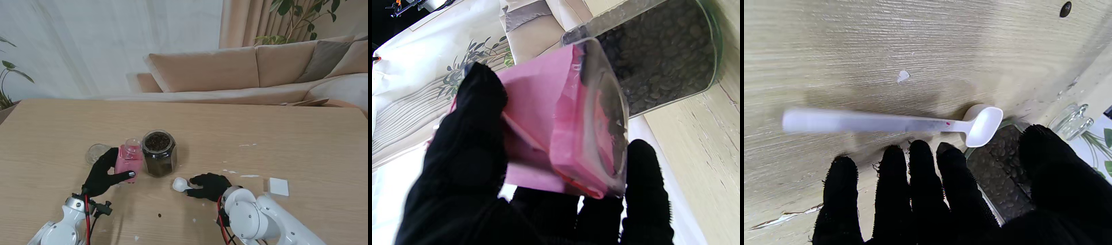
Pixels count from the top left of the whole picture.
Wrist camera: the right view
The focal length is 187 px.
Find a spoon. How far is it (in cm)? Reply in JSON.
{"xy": [890, 122], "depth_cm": 13.7}
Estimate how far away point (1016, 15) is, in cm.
12.6
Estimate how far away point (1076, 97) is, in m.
0.359
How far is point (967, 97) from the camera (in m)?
0.167
